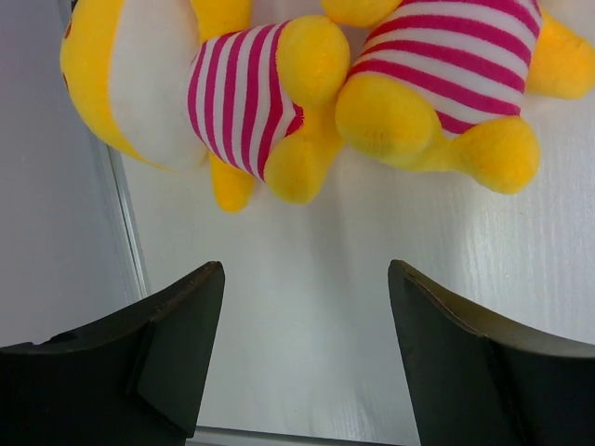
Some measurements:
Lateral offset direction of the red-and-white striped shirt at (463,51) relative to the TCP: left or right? right
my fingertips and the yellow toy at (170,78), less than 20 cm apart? yes
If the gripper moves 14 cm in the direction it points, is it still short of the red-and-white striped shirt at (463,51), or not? no
